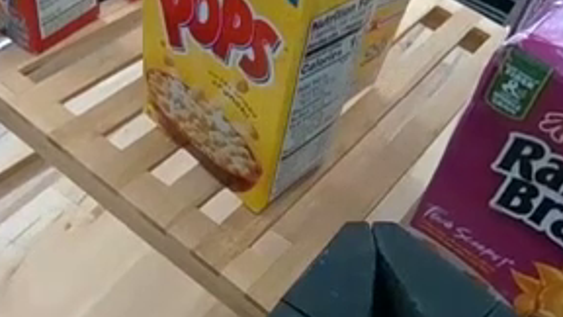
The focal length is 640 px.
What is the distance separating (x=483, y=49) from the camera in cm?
37.3

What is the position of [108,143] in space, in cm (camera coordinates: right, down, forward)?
(-7.2, -0.6, 26.9)

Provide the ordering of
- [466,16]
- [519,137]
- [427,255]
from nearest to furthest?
[427,255], [519,137], [466,16]

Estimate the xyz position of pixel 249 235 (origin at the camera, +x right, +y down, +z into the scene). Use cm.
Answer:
(-1.2, 3.0, 25.2)

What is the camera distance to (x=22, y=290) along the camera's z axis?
0.405 m

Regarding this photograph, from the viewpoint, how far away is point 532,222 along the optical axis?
0.576ft

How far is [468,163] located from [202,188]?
4.73 inches

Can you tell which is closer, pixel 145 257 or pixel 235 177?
pixel 235 177

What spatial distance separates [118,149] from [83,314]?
17.5cm

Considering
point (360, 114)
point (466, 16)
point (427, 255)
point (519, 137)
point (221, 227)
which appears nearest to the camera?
point (427, 255)

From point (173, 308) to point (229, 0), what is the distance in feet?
0.863

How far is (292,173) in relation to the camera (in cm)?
25.3

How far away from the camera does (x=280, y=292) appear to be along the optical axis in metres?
0.239

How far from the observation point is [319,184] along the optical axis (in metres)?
0.278

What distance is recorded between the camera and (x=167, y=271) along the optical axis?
430 millimetres

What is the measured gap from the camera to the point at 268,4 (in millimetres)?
189

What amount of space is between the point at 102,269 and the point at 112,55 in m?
0.173

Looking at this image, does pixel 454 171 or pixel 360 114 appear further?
pixel 360 114

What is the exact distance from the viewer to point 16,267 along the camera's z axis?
0.415m

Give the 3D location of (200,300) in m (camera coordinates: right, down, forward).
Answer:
(-0.052, 0.092, 0.419)

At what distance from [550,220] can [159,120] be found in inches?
6.60

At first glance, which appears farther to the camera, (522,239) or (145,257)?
(145,257)

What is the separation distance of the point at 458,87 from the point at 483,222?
17.2cm
